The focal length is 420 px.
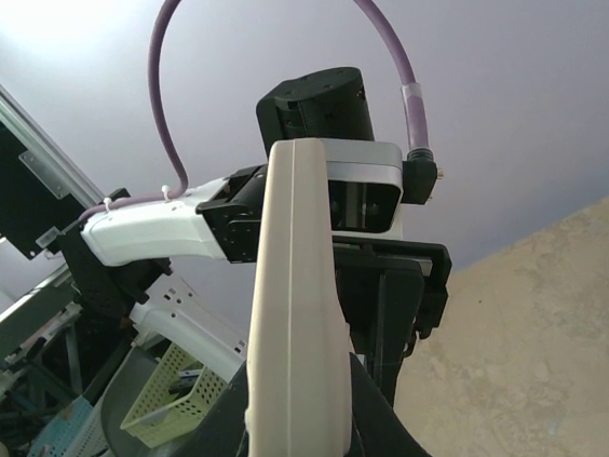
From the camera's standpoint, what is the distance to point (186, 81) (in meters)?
0.685

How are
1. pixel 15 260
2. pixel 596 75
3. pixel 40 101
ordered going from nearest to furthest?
pixel 596 75
pixel 40 101
pixel 15 260

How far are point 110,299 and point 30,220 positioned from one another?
50.5cm

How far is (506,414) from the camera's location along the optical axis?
466mm

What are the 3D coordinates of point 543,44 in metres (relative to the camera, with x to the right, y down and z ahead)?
(0.340, -0.261, 0.599)

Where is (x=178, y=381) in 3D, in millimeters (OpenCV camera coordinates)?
(-291, 354, 970)

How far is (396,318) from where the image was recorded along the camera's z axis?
0.629 feet

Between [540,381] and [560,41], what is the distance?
0.462 m

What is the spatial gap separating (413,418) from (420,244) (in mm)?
397

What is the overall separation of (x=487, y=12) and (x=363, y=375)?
2.152ft

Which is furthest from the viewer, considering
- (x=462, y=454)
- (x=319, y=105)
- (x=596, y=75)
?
(x=596, y=75)

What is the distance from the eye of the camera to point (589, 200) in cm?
68.6

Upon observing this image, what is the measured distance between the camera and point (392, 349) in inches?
7.19

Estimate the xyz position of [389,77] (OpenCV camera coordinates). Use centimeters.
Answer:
(12.9, -23.0, 64.3)

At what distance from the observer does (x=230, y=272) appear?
33.34 inches

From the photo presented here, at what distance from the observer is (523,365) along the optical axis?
0.501m

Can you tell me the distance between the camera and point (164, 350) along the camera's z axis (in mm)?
1149

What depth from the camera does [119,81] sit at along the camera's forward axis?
2.297ft

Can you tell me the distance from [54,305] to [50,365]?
9.484 feet

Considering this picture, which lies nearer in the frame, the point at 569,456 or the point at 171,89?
the point at 569,456

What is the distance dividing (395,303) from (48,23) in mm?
753

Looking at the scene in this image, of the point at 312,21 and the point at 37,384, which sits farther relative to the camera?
the point at 37,384

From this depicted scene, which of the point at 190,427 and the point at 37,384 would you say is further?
the point at 37,384
